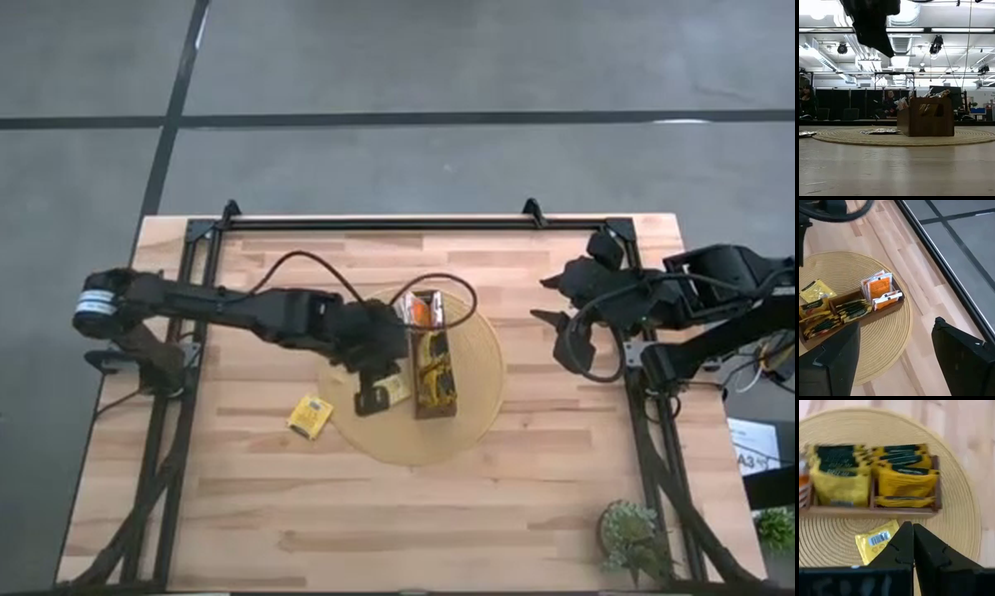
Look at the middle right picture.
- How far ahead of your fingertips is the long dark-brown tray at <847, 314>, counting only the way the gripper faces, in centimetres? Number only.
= 24.2
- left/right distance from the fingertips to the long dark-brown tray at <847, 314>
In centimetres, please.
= left by 8.3
